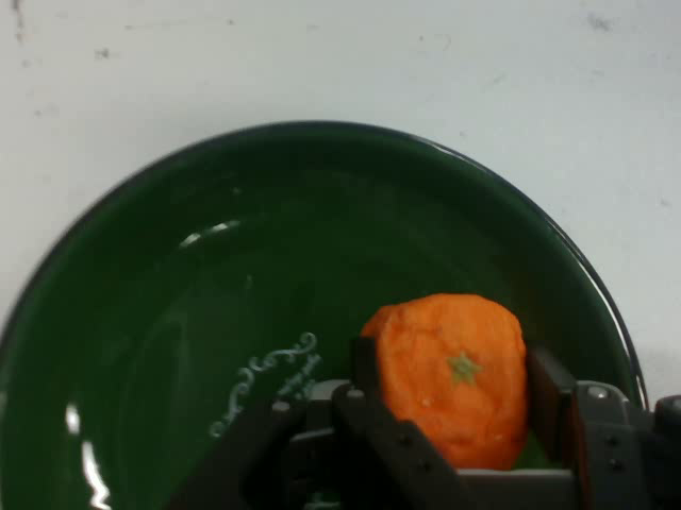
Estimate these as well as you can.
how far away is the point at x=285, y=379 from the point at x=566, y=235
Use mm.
~118 mm

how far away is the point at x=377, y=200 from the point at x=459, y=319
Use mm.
~96 mm

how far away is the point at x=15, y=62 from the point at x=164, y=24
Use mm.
~70 mm

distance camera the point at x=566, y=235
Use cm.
24.1 cm or so.

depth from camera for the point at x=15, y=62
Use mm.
Its depth is about 300 mm.

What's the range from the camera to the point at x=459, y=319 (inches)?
6.9 in or so.

